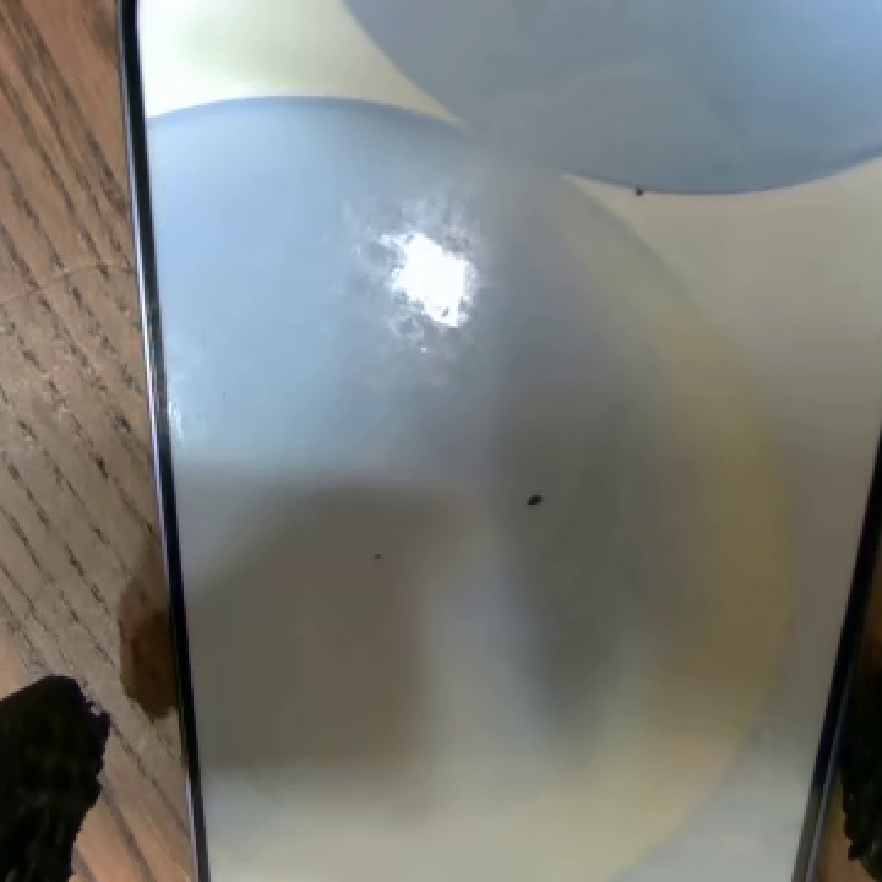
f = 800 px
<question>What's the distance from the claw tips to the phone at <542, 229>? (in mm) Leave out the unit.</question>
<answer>58</answer>
